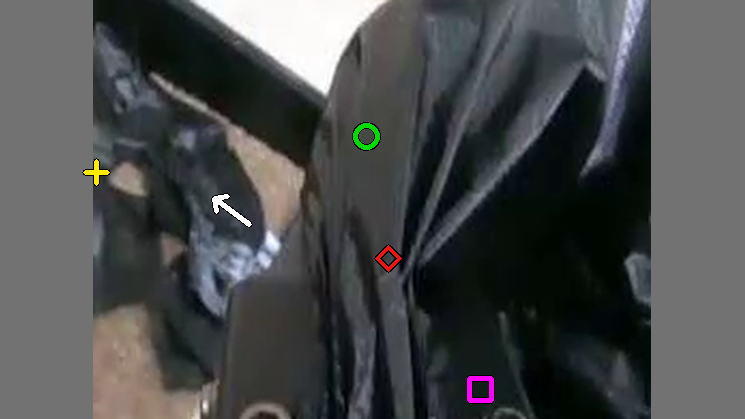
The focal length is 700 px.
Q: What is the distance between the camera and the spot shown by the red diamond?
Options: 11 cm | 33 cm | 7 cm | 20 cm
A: 11 cm
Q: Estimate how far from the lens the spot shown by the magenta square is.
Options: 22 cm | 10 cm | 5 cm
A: 10 cm
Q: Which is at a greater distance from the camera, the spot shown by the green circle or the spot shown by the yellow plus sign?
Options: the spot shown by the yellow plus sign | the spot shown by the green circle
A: the spot shown by the yellow plus sign
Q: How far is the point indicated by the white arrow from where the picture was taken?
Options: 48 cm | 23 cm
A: 48 cm
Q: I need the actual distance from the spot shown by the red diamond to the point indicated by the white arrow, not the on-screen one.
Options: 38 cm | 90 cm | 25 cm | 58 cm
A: 38 cm
